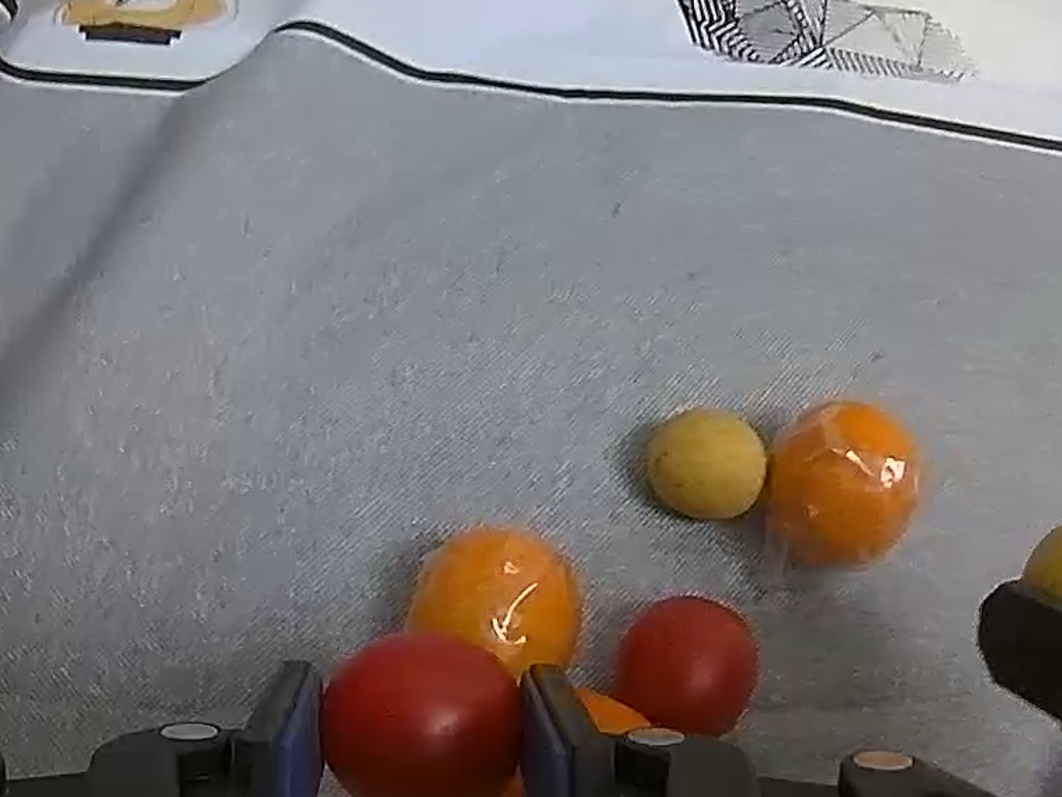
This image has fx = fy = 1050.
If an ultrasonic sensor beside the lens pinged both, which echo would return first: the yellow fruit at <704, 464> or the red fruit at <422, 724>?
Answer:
the red fruit
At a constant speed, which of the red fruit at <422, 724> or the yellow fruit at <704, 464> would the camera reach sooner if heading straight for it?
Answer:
the red fruit
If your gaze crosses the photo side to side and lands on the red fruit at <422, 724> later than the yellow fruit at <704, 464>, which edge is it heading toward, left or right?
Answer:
left
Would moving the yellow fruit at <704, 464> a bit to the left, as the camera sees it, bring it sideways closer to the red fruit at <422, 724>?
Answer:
yes
